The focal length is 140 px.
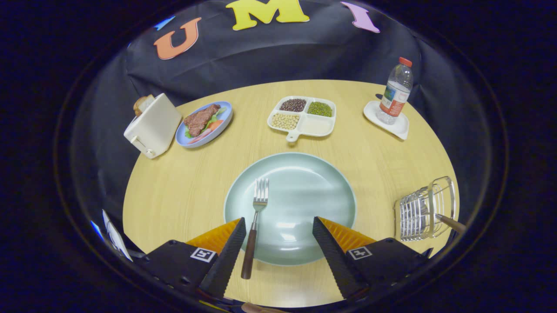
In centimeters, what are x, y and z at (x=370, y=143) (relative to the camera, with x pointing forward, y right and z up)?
(27.3, 19.9, 4.1)

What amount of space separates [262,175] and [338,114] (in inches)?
10.69

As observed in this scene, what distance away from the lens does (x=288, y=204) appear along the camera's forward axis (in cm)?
21.9

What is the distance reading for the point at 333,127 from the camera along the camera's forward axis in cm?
31.5

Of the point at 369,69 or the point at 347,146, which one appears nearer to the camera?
the point at 347,146

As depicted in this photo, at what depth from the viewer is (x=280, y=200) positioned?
22.5 cm

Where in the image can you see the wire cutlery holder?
(424, 213)

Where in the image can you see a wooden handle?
(450,223)

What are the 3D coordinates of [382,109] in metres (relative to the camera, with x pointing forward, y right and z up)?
(0.274, 0.263, 0.151)

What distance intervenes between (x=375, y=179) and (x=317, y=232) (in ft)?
0.580

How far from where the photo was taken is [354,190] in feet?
0.722

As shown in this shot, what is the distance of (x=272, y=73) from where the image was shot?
1.823 feet

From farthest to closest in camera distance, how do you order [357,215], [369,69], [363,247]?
[369,69] > [357,215] > [363,247]

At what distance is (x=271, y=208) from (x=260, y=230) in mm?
47

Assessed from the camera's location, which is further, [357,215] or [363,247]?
[357,215]

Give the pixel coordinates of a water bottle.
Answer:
[395, 93]

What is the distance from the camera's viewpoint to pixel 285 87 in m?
0.479

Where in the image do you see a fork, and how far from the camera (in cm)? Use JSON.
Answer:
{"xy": [254, 226], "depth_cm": 18.1}

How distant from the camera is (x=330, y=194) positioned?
0.214 metres

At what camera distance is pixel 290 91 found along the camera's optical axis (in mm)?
452

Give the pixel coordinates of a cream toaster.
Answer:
[152, 126]

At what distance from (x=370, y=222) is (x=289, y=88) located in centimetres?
53.9

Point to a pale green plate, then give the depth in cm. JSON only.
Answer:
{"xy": [304, 182], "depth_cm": 23.6}
